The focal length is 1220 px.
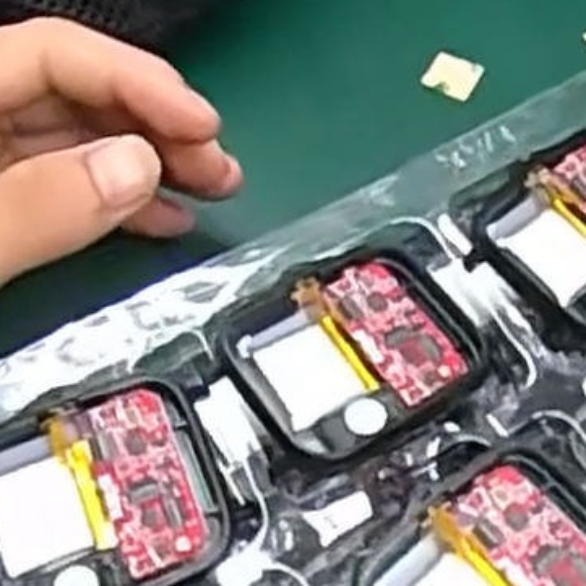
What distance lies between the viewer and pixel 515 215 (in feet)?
0.799

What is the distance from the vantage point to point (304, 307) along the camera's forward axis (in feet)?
0.769

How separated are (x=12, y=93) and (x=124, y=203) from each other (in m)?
0.040

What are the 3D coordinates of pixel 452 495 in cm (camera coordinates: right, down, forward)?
(2.7, 3.4, 20.8)

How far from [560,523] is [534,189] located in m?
0.071

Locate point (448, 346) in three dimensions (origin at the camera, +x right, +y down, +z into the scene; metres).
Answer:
(0.029, 0.010, 0.228)

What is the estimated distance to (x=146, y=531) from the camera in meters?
0.215

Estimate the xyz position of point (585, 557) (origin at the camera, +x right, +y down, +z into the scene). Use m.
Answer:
(0.049, 0.044, 0.205)

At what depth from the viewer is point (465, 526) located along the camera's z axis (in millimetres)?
208

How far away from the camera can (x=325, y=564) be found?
0.722 ft

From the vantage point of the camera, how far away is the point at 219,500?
218 millimetres

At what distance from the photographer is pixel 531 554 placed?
0.205 m

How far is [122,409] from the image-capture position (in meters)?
0.219

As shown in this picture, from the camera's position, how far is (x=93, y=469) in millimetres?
217
